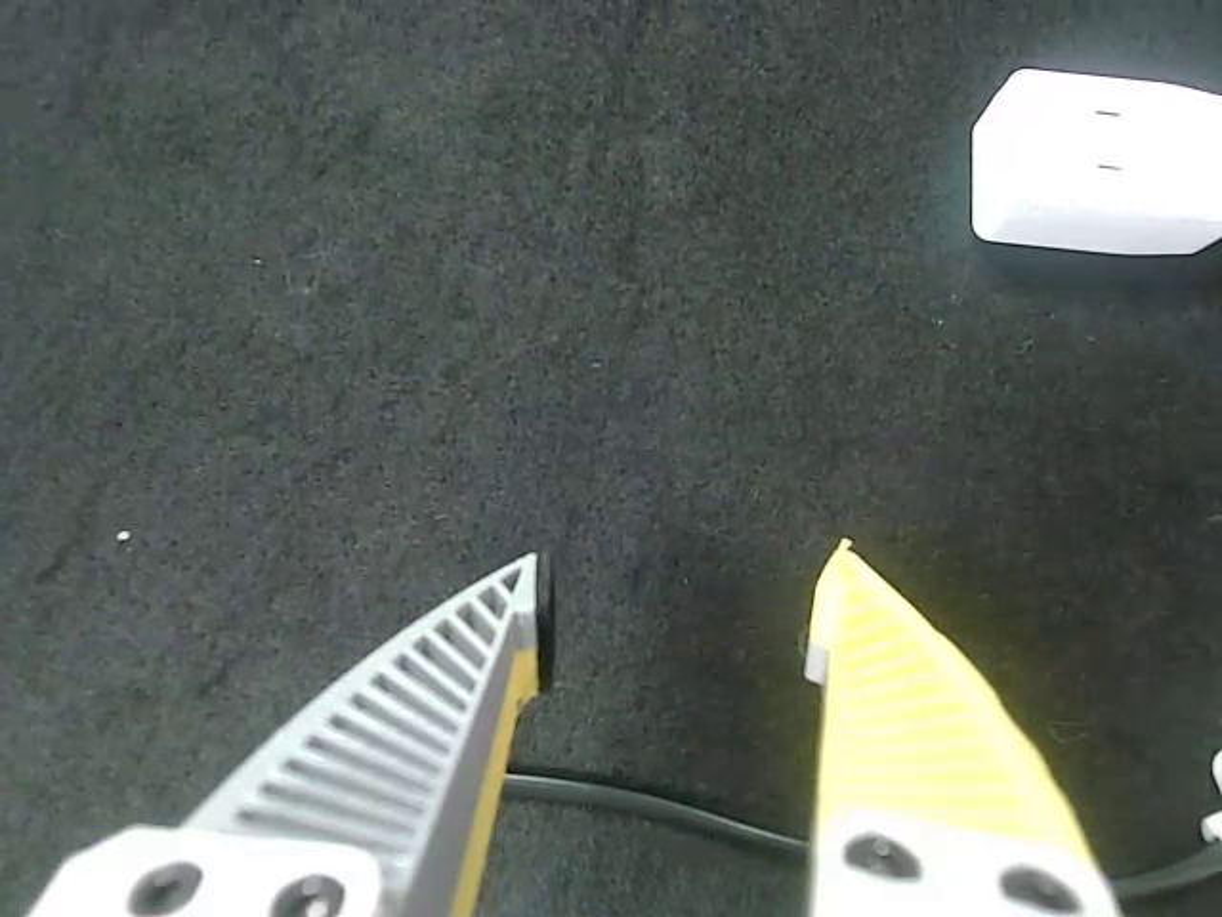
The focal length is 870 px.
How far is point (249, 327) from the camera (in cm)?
18.3
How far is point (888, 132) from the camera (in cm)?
19.0
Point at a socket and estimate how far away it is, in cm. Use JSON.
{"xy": [1096, 163], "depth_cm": 16.7}
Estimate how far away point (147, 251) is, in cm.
18.7
